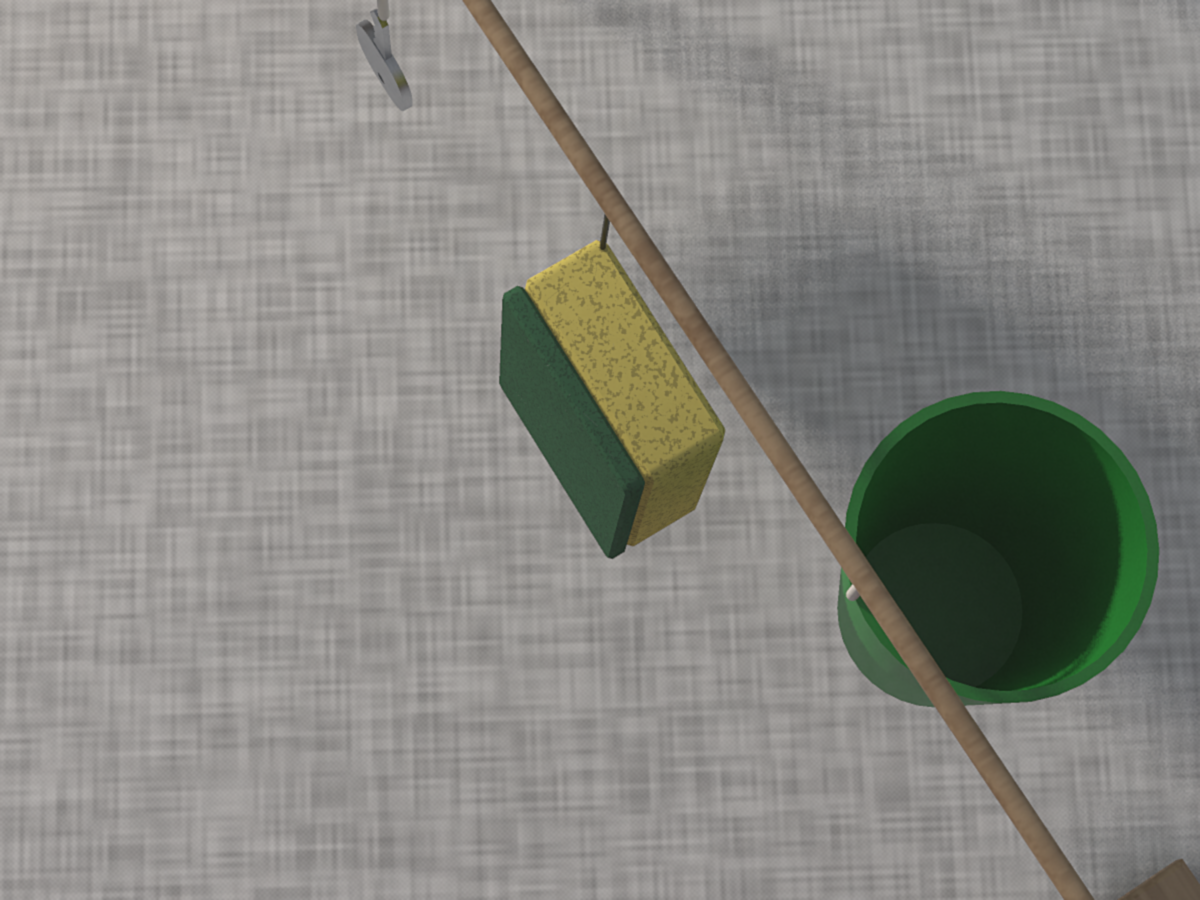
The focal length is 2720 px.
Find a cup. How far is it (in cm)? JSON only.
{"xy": [1000, 549], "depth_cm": 75.8}
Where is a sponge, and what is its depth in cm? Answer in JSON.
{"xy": [606, 398], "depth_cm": 68.6}
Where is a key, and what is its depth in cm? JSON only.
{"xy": [384, 59], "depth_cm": 81.2}
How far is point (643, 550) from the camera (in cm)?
86.3
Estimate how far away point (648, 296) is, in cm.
88.2
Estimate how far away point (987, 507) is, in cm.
74.1
